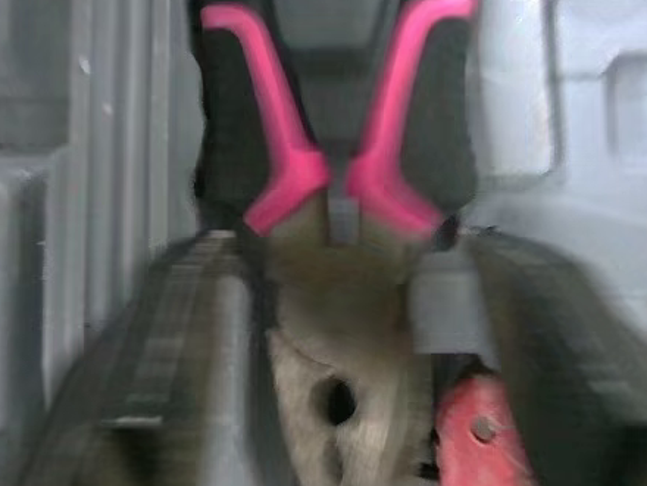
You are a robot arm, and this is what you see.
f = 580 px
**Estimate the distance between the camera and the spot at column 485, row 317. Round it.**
4 inches

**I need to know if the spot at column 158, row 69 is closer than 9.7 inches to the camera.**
Yep

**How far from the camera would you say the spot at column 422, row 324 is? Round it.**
4 inches

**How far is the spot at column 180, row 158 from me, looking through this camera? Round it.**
4 inches

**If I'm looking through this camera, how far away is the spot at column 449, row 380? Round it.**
4 inches

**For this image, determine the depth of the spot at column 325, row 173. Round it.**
4 inches

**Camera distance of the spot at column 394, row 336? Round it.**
4 inches

